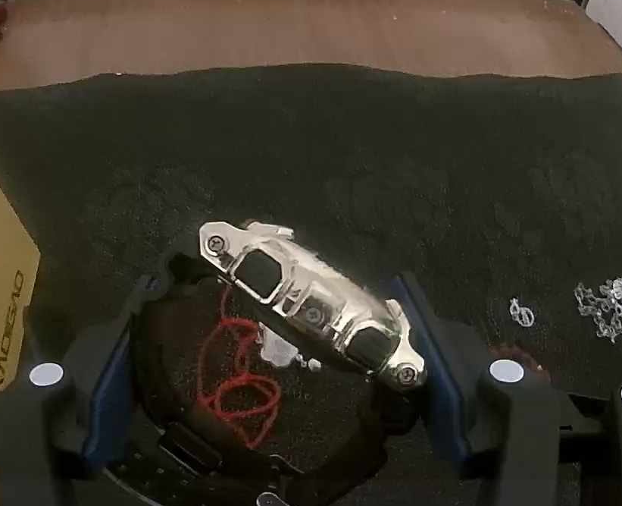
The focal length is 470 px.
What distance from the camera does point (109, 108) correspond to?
336 mm

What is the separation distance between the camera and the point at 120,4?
1177 millimetres

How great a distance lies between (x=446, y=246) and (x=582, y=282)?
10.8cm

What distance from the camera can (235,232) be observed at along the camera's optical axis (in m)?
0.091

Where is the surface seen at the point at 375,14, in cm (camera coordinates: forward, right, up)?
(124.6, 20.4, 69.7)

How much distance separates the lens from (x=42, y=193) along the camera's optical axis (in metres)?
0.285

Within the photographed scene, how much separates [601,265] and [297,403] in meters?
0.237

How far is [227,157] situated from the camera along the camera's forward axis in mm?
319

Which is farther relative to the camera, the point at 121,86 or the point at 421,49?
the point at 421,49

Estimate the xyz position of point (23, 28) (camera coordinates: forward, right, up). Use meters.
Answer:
(1.092, -0.877, 0.648)

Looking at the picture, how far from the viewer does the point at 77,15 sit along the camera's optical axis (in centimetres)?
113.8

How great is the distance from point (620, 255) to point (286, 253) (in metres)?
0.326

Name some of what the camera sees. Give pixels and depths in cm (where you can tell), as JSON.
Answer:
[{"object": "watch", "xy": [308, 310], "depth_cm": 8.6}, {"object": "cord", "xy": [240, 378]}]

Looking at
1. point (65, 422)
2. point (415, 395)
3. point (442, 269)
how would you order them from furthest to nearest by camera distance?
point (442, 269), point (415, 395), point (65, 422)

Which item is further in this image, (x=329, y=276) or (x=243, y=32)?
(x=243, y=32)

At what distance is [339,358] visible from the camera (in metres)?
0.090

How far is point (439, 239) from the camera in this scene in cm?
29.8

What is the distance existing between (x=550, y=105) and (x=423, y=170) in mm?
178
